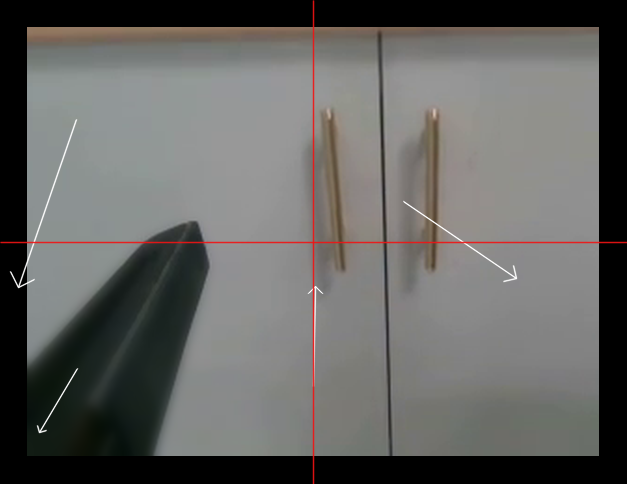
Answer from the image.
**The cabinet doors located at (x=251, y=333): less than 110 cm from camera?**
yes

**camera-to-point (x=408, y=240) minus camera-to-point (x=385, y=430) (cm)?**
about -15.6 cm

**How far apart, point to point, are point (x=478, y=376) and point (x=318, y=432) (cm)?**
about 20.1 cm

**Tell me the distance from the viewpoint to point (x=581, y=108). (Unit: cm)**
about 45.5 cm

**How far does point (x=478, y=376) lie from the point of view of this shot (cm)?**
about 63.4 cm

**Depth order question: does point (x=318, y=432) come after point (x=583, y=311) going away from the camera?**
yes

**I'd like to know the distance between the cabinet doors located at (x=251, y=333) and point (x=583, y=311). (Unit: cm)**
about 33.0 cm

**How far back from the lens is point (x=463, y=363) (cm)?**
about 62.4 cm

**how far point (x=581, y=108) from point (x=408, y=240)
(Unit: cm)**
about 18.2 cm

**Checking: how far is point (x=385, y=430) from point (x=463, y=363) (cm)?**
about 13.9 cm

